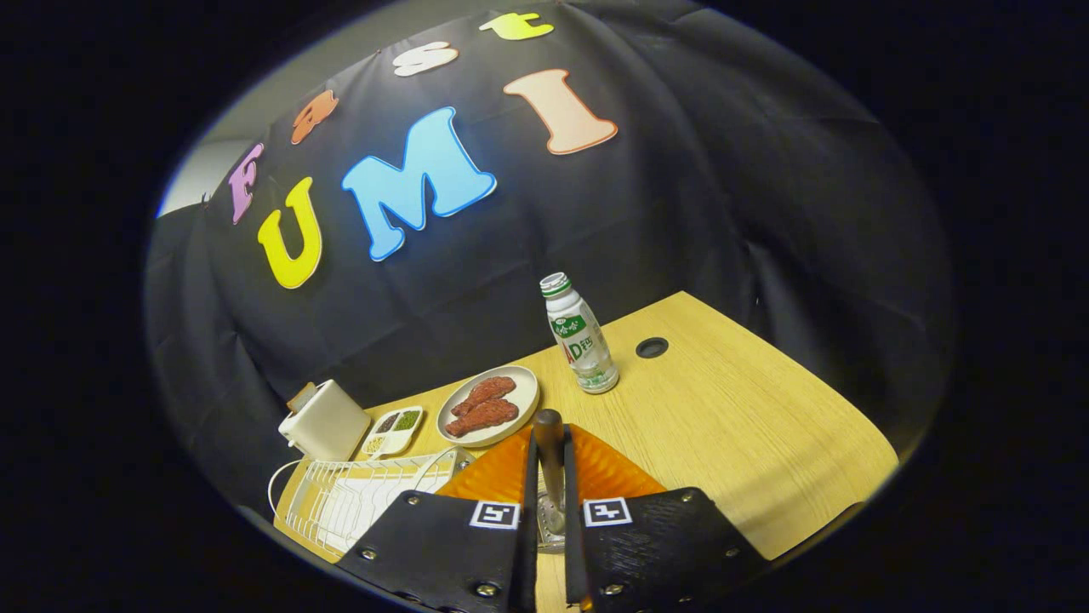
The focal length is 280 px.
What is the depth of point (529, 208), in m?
0.512
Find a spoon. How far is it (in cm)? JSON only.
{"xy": [550, 464], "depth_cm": 11.9}
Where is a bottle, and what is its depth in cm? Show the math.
Position in the image: (580, 333)
Endpoints: (557, 343), (598, 323)
Span in the image = √((598 - 557)² + (343 - 323)²) = 46 px
True span ≈ 5.8 cm
Depth = focal length × true span / span in the image = 280 × 5.8 / 46 = 35.3 cm
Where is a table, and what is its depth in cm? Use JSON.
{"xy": [749, 426], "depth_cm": 20.9}
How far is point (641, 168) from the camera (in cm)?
48.9
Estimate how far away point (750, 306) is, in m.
0.615
